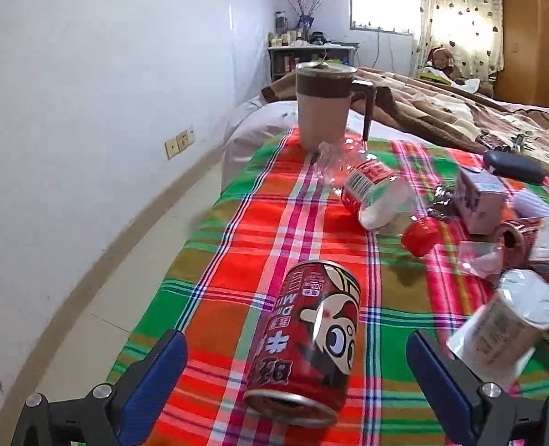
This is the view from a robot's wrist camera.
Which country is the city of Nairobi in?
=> Kenya
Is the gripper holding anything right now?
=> No, it isn't holding anything.
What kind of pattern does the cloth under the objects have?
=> The cloth has a plaid pattern with red, green and white among its colours.
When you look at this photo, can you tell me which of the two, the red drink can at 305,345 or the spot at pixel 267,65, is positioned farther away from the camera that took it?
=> the spot at pixel 267,65
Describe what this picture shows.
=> A gripper reaches over a plaid cloth with a dark red can, a clear plastic bottle, a tall mug with a handle and other small items on it, in a room with a pale wall and a window at the back.
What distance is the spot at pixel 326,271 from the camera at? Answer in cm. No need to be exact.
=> approximately 16cm
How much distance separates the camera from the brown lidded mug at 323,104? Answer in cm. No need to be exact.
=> approximately 37cm
